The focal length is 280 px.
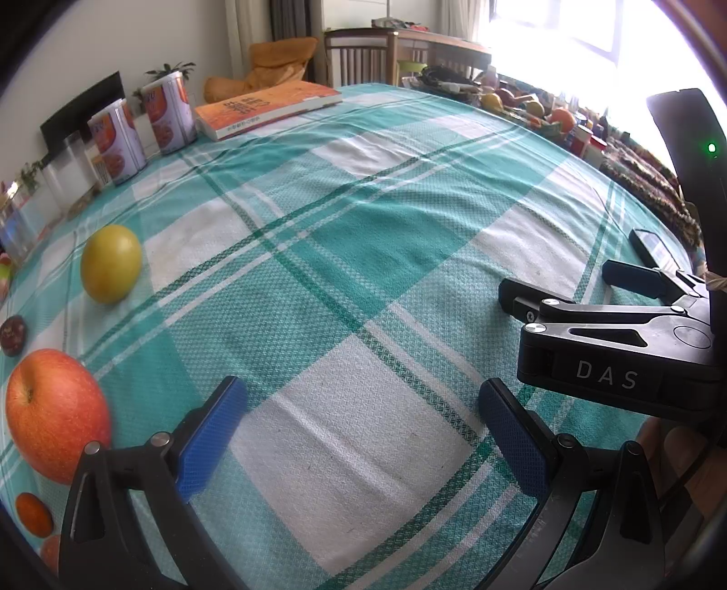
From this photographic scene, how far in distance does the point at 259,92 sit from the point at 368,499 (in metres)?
0.540

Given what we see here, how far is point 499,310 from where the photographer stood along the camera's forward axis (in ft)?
0.441

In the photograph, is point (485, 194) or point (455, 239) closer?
point (455, 239)

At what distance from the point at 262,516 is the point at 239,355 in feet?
0.241

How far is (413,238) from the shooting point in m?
0.167

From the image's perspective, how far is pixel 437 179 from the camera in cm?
21.3

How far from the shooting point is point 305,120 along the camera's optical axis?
312mm

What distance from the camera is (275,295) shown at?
141 millimetres

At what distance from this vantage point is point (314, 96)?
0.332m

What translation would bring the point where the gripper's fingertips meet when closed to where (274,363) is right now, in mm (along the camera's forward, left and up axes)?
(-12, 38, 7)

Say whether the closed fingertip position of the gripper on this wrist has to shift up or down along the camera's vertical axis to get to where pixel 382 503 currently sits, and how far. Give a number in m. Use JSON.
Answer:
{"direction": "down", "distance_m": 0.040}

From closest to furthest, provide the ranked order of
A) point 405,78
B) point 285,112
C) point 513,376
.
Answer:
point 513,376
point 285,112
point 405,78

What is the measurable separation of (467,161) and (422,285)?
0.564 ft

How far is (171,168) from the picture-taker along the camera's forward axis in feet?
0.849

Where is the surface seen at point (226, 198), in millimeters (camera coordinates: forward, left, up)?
(200, 108, 84)

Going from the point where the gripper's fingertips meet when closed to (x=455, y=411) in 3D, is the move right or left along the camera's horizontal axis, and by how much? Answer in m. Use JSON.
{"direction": "right", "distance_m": 0.040}

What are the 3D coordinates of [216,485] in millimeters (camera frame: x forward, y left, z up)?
(84, 58, -75)

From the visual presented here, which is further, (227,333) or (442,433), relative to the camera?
(227,333)

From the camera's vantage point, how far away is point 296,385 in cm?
11.3

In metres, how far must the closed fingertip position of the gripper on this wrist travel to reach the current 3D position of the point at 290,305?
0.048

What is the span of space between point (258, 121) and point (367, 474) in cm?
39.5

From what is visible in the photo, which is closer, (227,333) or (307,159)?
(227,333)

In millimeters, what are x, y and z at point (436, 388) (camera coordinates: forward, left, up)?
(112, -33, -37)

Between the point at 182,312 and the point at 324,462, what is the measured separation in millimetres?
110

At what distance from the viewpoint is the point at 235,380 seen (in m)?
0.102

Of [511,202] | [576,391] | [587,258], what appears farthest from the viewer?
[511,202]

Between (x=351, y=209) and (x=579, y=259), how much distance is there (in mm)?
171
